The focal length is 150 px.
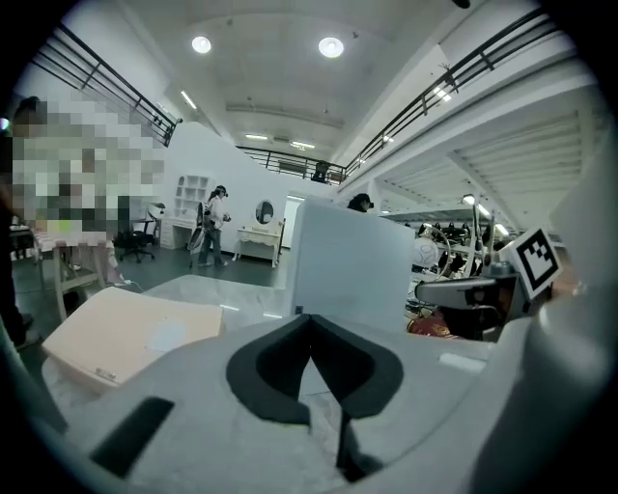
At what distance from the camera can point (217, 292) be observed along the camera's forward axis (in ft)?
1.532

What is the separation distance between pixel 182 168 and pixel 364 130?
5.919 m

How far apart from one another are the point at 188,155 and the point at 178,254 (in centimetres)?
262.1

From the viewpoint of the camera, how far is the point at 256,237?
3.124m

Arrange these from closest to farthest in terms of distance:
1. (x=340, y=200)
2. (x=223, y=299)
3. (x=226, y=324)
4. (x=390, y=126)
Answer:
(x=226, y=324) → (x=223, y=299) → (x=390, y=126) → (x=340, y=200)

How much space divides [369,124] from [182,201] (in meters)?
6.089

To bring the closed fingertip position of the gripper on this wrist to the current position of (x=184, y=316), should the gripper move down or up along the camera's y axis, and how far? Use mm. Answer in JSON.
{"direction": "down", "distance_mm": 99}

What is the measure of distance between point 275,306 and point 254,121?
8226 mm

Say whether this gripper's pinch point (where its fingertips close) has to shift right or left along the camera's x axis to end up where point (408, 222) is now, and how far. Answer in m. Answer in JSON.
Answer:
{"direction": "right", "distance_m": 1.964}

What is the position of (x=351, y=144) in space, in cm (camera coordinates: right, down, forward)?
(169.5, -396.8, 513.2)

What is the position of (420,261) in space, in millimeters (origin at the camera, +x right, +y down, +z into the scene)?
(453, 81, 506)

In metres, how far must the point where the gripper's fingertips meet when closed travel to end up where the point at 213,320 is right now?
0.266

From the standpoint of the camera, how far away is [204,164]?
9.848 ft

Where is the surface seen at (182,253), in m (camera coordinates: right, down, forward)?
(-2.848, 0.253, 2.657)

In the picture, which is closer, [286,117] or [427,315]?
[427,315]

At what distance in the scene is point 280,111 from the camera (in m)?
4.874

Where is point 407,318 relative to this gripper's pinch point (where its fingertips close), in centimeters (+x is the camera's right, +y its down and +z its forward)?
(42.4, 28.3, 41.1)

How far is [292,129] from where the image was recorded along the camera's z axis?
6.033m

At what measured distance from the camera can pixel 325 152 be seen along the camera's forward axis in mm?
7629

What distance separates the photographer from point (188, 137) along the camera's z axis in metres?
2.826

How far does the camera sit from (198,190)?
117.42 inches

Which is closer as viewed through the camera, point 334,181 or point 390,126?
point 390,126

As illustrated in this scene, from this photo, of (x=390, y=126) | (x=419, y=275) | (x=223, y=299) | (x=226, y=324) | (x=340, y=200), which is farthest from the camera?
(x=340, y=200)

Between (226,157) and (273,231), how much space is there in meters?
2.282

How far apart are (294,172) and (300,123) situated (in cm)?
272.0

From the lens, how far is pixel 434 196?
3.076 metres

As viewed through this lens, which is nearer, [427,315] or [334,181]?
[427,315]
